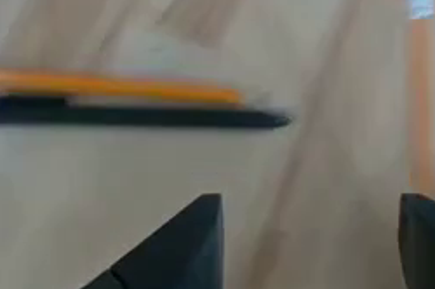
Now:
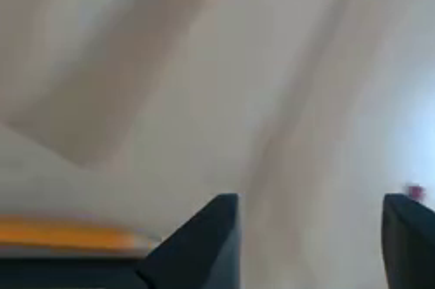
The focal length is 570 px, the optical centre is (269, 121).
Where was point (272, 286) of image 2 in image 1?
[358, 135]
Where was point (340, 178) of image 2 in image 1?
[407, 52]
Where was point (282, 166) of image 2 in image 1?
[356, 43]
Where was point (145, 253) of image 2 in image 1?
[256, 106]
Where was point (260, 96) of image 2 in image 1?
out of view
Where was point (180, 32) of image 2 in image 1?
out of view
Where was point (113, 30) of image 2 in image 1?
out of view
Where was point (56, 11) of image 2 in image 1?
out of view
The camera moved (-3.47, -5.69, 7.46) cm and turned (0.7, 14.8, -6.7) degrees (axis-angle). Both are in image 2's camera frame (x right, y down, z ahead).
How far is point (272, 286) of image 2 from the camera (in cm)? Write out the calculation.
Match in image 1: (358, 135)
Lens distortion: small
With the camera's turn undone = (358, 135) rotated by (-0.7, -14.8, 6.7) degrees = (208, 144)
Shift in y = 144 - 286 = -142 px
Pixels from centre = 144 - 121 = 23 px
Depth = (focal length · move down - pixels from centre · move ahead) / shift = (570 · (-5.69) - 23 · 7.46) / (-142) = (-3243.3 - 171.58) / (-142) = -3414.88 / (-142) = 24.0 cm
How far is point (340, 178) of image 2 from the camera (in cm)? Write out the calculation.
Match in image 1: (407, 52)
Lens distortion: small
With the camera's turn undone = (407, 52) rotated by (-0.7, -14.8, 6.7) degrees = (264, 69)
Shift in y = 69 - 178 = -109 px
Pixels from centre = 69 - 121 = -52 px
Depth = (focal length · move down - pixels from centre · move ahead) / shift = (570 · (-5.69) - (-52) · 7.46) / (-109) = (-3243.3 - (-387.92)) / (-109) = -2855.38 / (-109) = 26.2 cm
